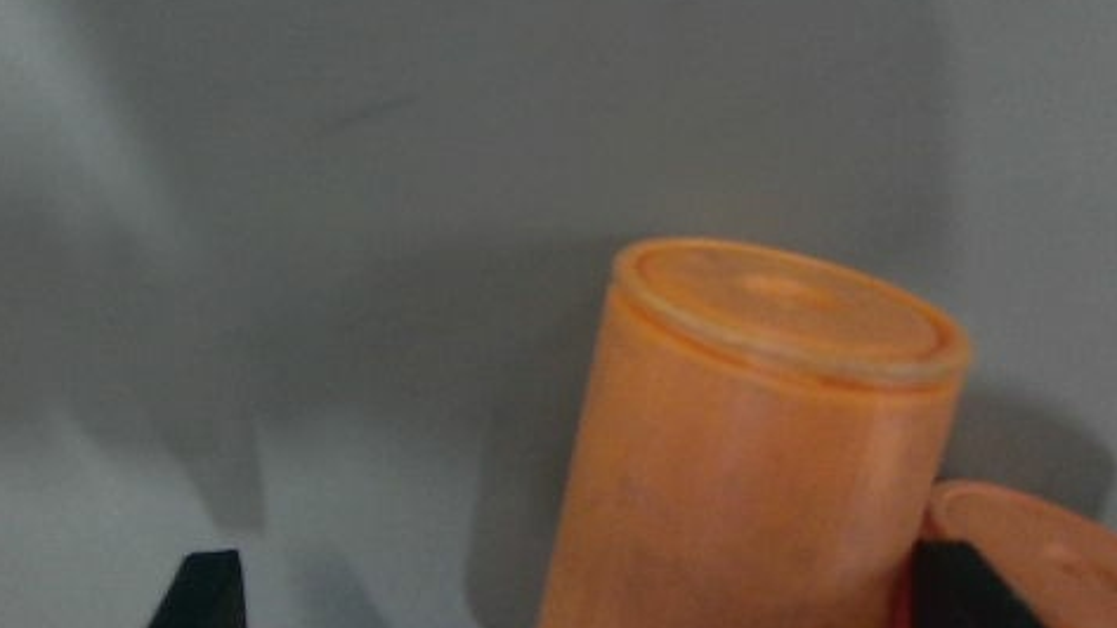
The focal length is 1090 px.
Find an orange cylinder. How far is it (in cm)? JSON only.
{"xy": [768, 409], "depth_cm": 12.9}
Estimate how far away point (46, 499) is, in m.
0.169
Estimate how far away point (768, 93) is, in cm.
16.2
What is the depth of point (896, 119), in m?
0.165
